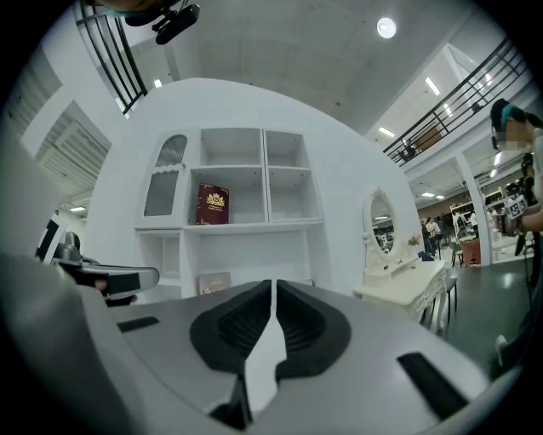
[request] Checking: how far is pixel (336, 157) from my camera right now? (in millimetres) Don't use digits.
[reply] one thousand one hundred thirty-three millimetres
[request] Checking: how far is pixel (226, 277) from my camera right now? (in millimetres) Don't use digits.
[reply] six hundred eighty-eight millimetres
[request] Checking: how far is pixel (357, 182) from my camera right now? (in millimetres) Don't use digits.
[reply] one thousand one hundred ten millimetres
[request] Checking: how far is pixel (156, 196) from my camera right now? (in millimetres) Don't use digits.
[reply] five hundred thirty-nine millimetres
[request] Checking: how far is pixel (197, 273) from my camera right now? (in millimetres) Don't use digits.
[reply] six hundred fifty millimetres
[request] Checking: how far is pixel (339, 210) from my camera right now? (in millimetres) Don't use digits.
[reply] nine hundred eighty-seven millimetres
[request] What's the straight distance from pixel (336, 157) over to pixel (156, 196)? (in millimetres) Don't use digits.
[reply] one thousand four hundred sixty-nine millimetres
